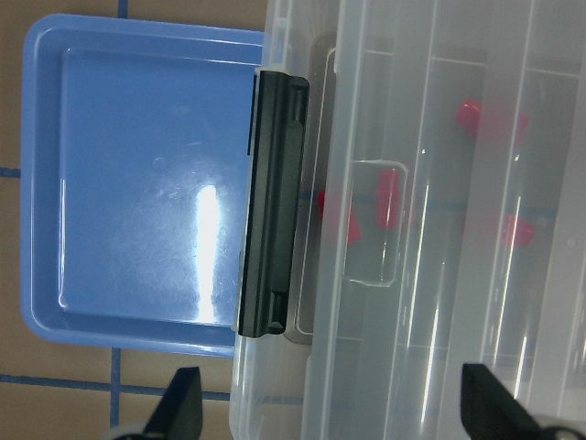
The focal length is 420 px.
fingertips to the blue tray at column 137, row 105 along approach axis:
29.8 cm.
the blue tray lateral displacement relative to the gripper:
17.9 cm to the left.
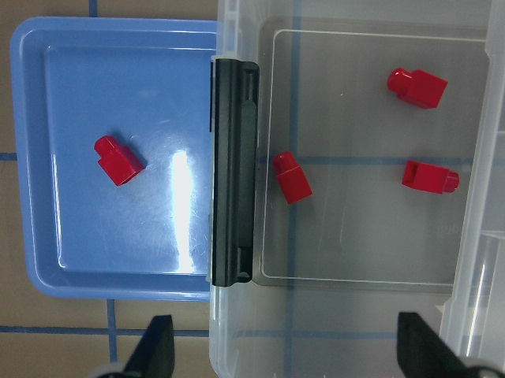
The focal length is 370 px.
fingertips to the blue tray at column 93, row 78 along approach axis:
29.6 cm.
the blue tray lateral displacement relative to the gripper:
20.8 cm to the left.
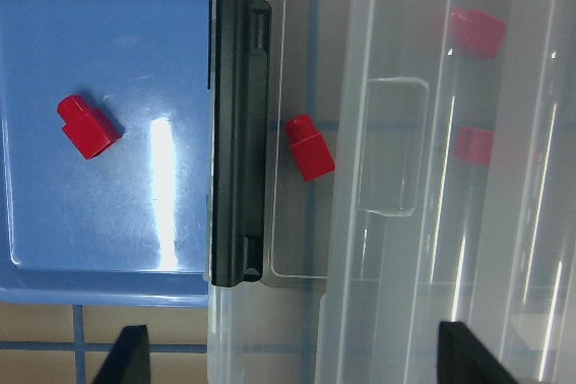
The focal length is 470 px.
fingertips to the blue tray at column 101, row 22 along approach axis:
29.9 cm.
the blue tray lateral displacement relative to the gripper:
15.8 cm to the left.
